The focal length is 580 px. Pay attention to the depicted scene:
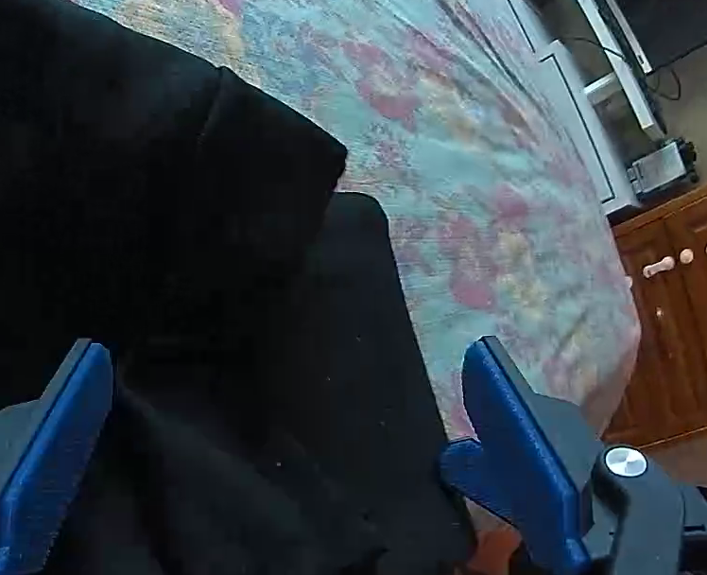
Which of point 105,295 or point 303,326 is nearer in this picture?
point 105,295

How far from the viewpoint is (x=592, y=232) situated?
0.638 meters

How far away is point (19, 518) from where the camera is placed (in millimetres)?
68

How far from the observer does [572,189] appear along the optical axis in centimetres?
64.3

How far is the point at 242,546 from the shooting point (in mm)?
133

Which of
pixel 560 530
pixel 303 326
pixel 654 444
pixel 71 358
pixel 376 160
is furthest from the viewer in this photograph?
pixel 654 444

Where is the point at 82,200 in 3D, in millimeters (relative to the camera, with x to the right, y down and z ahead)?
(-65, -20, 128)

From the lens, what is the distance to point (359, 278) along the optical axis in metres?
0.210

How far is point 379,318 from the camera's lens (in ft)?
0.685

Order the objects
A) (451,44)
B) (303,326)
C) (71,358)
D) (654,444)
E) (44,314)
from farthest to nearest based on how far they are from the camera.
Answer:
(654,444) → (451,44) → (303,326) → (44,314) → (71,358)

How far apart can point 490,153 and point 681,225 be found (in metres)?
1.102

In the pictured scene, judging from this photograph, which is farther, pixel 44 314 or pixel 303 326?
pixel 303 326

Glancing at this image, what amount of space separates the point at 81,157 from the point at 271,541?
107 millimetres

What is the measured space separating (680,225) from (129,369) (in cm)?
145.7

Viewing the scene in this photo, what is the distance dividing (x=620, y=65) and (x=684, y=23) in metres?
0.267

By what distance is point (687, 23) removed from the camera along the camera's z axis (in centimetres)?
137.3

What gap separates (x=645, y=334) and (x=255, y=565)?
148.3 cm

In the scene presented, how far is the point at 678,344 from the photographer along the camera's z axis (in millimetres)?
1329

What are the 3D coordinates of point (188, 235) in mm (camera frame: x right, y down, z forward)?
(-44, -13, 149)

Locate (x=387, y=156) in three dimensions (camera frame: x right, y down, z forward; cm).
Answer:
(1.9, -7.2, 31.6)

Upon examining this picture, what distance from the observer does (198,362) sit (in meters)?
0.161

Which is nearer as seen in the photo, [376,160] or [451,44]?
[376,160]

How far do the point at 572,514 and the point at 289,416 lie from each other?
0.345 ft
